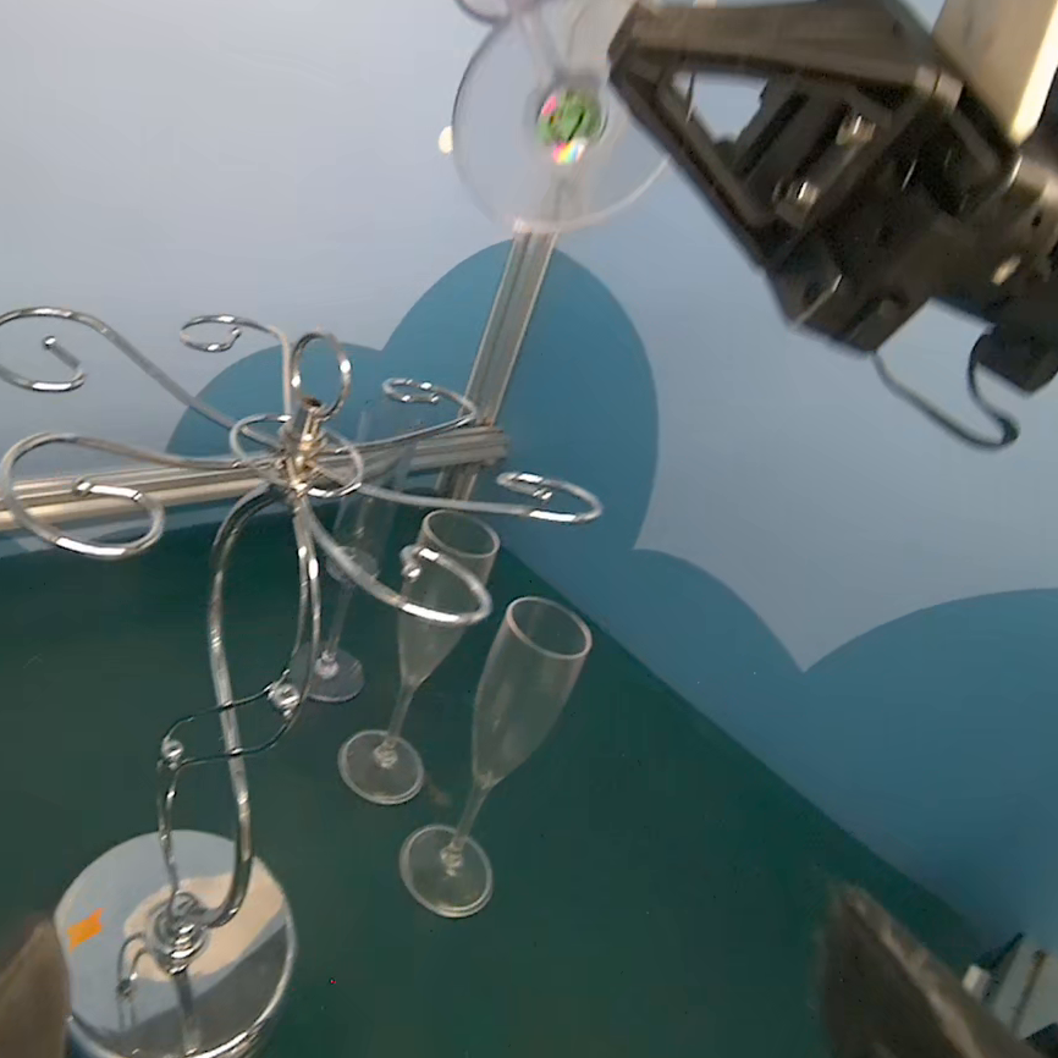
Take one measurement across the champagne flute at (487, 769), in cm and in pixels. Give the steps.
Real size ≈ 22.0 cm
Edge pixels: (431, 909), (554, 603)
Apparent size = √((554 - 431)² + (909 - 603)²) = 330 px
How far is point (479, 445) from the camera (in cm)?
102.8
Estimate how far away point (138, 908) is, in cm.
47.1
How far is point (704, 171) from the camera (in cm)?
23.9
